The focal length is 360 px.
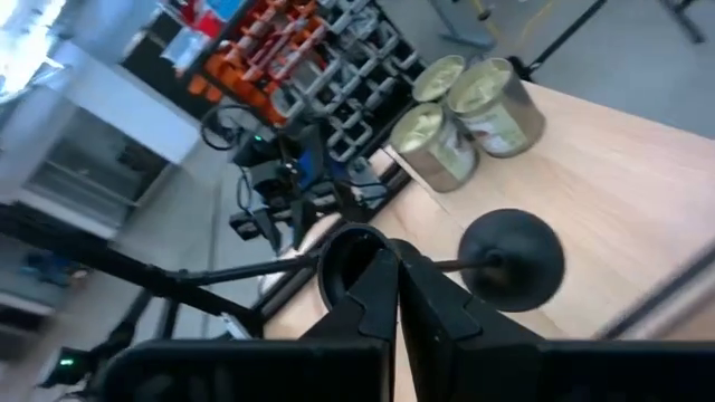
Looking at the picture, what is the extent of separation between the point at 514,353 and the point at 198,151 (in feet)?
20.14

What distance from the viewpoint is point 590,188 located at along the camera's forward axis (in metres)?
0.34

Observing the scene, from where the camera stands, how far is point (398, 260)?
0.10 metres

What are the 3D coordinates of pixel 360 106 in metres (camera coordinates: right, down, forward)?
(-0.001, -0.650, 2.433)

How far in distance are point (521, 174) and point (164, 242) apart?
4.98 meters

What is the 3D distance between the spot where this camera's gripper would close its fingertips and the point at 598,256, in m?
0.28

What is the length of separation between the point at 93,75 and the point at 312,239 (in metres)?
5.06

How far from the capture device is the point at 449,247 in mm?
616

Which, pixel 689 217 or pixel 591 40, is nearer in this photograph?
pixel 689 217

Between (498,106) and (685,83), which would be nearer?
(498,106)

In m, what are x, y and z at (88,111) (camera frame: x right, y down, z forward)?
(-3.504, -1.183, 4.586)

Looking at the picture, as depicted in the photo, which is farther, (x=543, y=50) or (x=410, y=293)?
(x=543, y=50)

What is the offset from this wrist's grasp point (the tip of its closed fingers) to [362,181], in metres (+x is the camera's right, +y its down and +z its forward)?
(-0.006, -0.070, 0.755)

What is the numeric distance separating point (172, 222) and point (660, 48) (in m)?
5.13

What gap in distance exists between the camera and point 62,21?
4.09m

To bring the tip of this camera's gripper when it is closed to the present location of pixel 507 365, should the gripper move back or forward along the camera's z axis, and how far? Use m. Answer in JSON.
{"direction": "back", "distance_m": 0.068}

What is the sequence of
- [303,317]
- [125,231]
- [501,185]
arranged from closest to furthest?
1. [501,185]
2. [303,317]
3. [125,231]

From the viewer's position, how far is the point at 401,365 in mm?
555

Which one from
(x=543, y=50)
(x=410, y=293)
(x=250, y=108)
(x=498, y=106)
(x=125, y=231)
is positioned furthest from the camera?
(x=125, y=231)

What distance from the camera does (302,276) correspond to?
0.84 meters

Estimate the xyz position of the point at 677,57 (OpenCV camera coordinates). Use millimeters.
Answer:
(1286, -590, 1445)

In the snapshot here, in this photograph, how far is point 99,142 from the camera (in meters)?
4.77

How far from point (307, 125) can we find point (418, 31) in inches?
109.40

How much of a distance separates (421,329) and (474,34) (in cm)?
281.4

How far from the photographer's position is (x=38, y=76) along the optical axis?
4.23m

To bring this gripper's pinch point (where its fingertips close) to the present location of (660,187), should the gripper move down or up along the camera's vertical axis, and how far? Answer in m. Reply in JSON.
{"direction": "up", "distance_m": 0.032}

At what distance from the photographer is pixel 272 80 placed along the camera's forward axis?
7.746ft
